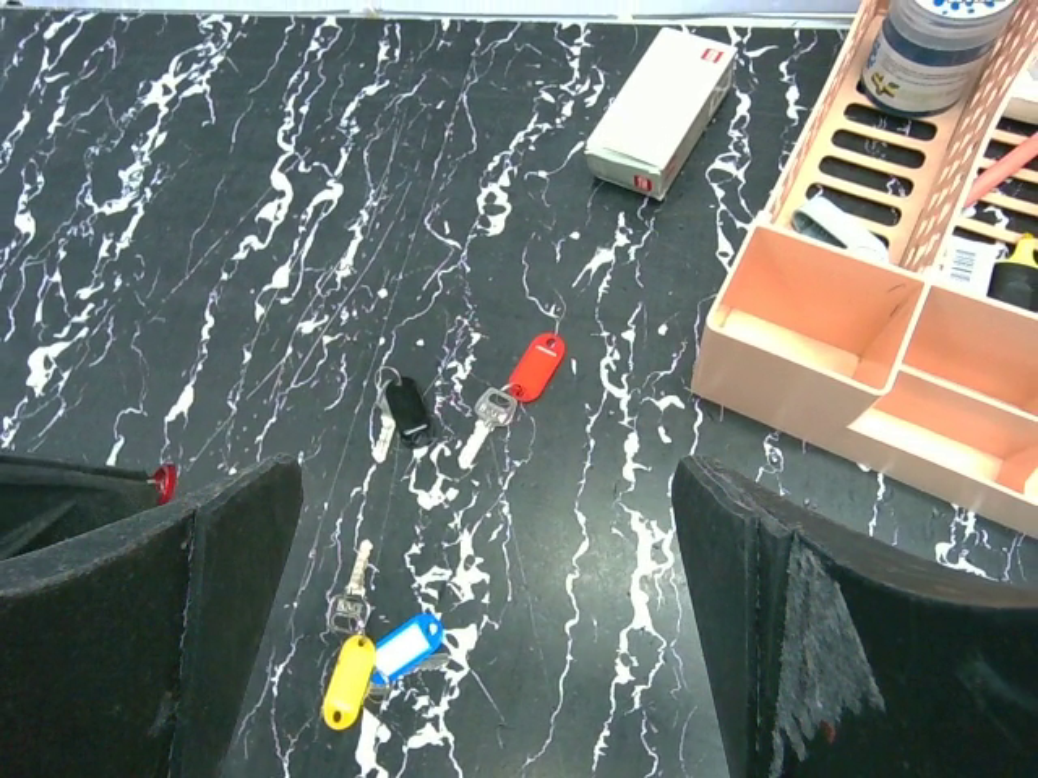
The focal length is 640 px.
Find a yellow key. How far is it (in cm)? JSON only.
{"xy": [351, 676], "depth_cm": 34.5}
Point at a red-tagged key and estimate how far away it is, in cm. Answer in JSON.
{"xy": [545, 352], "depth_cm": 39.8}
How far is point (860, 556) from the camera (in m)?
0.084
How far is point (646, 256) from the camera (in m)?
0.414
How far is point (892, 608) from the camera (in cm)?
6.6
